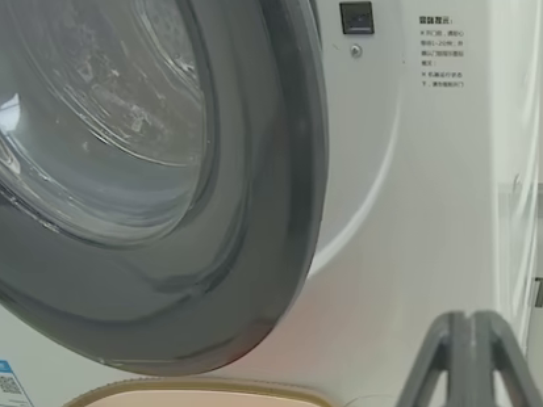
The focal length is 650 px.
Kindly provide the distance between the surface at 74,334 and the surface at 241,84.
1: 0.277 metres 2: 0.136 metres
1
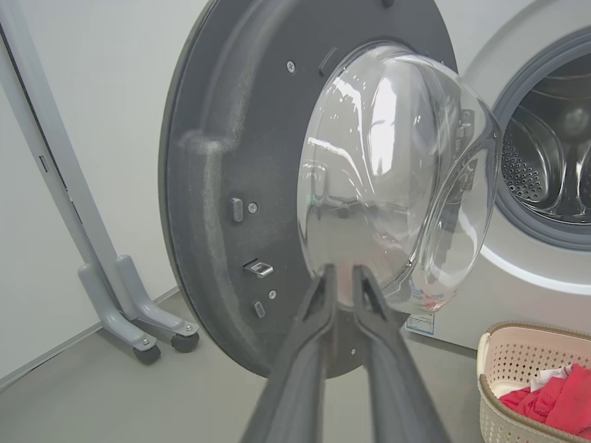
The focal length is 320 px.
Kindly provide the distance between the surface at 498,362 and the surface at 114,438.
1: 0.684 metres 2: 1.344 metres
1
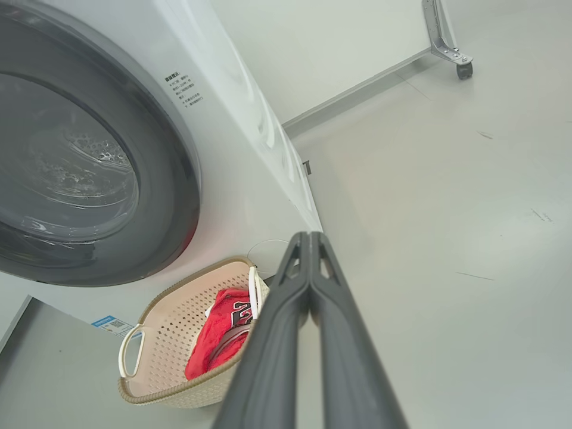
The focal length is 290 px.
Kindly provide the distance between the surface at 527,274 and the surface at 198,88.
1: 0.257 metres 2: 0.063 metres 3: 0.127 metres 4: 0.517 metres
4
